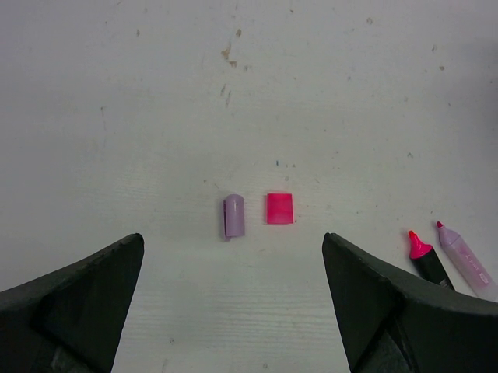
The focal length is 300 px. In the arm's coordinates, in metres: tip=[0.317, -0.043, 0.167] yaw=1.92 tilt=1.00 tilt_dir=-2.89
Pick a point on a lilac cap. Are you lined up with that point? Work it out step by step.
Lilac cap: at (234, 221)
Where the gripper would land, going straight down: (221, 237)
Offset right in the image ≈ 0.011 m
Offset up in the image ≈ 0.015 m
Image right, in the arm's axes = (cos(yaw), sin(yaw)) = (cos(1.92), sin(1.92)) = (-0.342, 0.940)
Image up, in the arm's axes = (-sin(yaw), cos(yaw)) = (-0.940, -0.342)
Move = offset right × image right + offset up × image up = 0.011 × (-0.342, 0.940) + 0.015 × (-0.940, -0.342) = (-0.018, 0.005) m
Goal = tip + move = (0.317, -0.043) + (-0.018, 0.005) = (0.299, -0.038) m
Distance to move = √((-0.018)² + 0.005²) = 0.019 m
Lined up (within 0.02 m)? 0.019 < 0.02, so yes
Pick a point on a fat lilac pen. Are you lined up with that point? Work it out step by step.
Fat lilac pen: at (454, 245)
Where the gripper would land, going straight down: (221, 237)
Offset right in the image ≈ 0.250 m
Offset up in the image ≈ -0.010 m
Image right, in the arm's axes = (cos(yaw), sin(yaw)) = (cos(1.92), sin(1.92)) = (-0.342, 0.940)
Image up, in the arm's axes = (-sin(yaw), cos(yaw)) = (-0.940, -0.342)
Move = offset right × image right + offset up × image up = 0.250 × (-0.342, 0.940) + (-0.010) × (-0.940, -0.342) = (-0.076, 0.238) m
Goal = tip + move = (0.317, -0.043) + (-0.076, 0.238) = (0.241, 0.195) m
Distance to move = √((-0.076)² + 0.238²) = 0.250 m
Lined up (within 0.02 m)? 0.250 ≥ 0.02, so no
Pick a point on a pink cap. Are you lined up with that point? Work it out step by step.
Pink cap: at (278, 211)
Where the gripper would land, going straight down: (221, 237)
Offset right in the image ≈ 0.055 m
Offset up in the image ≈ 0.025 m
Image right, in the arm's axes = (cos(yaw), sin(yaw)) = (cos(1.92), sin(1.92)) = (-0.342, 0.940)
Image up, in the arm's axes = (-sin(yaw), cos(yaw)) = (-0.940, -0.342)
Move = offset right × image right + offset up × image up = 0.055 × (-0.342, 0.940) + 0.025 × (-0.940, -0.342) = (-0.042, 0.043) m
Goal = tip + move = (0.317, -0.043) + (-0.042, 0.043) = (0.275, 0.000) m
Distance to move = √((-0.042)² + 0.043²) = 0.060 m
Lined up (within 0.02 m)? 0.060 ≥ 0.02, so no
